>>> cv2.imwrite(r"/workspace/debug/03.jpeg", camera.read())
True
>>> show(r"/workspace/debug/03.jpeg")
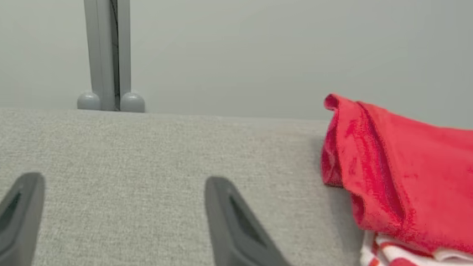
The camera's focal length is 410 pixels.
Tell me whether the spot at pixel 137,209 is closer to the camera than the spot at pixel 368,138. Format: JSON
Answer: {"estimate": true}
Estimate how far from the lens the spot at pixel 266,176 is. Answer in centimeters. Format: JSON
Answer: {"estimate_cm": 28.2}
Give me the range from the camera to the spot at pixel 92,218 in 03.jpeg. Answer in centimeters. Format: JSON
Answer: {"estimate_cm": 21.9}
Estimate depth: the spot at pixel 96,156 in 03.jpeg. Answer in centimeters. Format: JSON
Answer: {"estimate_cm": 27.8}
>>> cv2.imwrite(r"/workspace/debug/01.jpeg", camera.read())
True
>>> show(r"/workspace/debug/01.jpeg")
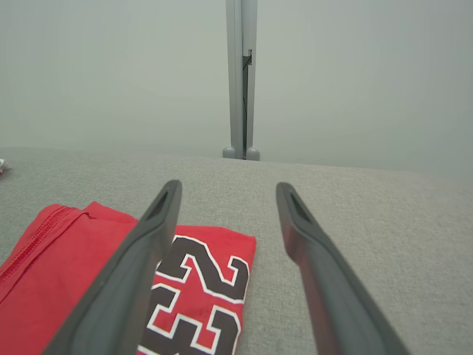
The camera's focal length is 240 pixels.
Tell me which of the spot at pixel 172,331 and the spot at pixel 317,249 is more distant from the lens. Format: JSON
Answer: {"estimate": "spot at pixel 172,331"}
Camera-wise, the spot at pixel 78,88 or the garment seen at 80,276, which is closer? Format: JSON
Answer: {"estimate": "garment seen at 80,276"}
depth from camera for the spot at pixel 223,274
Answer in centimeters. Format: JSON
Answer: {"estimate_cm": 19.5}
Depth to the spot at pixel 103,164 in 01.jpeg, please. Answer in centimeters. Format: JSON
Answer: {"estimate_cm": 40.7}
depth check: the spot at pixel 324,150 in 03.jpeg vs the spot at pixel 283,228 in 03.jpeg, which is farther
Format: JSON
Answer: {"estimate": "spot at pixel 324,150 in 03.jpeg"}
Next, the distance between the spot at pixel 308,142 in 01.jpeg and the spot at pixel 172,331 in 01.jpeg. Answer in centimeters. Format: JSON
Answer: {"estimate_cm": 59.2}
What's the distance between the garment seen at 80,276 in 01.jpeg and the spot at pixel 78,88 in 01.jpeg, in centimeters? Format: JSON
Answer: {"estimate_cm": 70.7}
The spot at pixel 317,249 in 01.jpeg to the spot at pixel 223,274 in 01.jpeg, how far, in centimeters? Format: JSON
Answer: {"estimate_cm": 13.8}
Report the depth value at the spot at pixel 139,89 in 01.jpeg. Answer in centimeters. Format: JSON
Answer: {"estimate_cm": 66.5}
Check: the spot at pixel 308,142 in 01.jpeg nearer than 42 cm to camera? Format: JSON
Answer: {"estimate": false}
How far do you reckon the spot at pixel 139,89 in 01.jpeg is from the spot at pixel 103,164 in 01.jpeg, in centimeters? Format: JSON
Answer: {"estimate_cm": 34.4}
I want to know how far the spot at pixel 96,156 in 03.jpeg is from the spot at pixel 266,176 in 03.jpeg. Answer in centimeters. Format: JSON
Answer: {"estimate_cm": 11.7}
